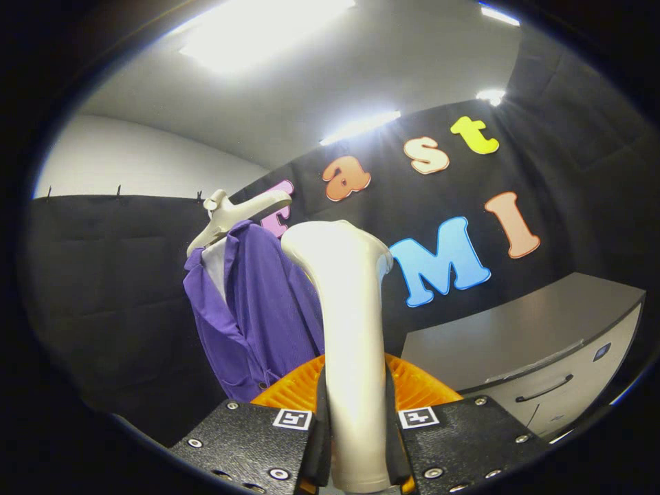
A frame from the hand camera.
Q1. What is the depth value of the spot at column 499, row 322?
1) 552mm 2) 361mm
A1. 2

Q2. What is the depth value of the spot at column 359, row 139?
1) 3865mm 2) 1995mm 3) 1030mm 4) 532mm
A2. 3

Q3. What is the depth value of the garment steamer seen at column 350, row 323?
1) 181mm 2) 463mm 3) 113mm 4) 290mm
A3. 3

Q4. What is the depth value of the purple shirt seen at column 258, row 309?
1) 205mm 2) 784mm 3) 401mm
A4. 3

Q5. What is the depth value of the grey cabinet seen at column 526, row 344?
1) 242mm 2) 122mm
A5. 1

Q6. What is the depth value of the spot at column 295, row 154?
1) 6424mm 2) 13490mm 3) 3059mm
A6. 3

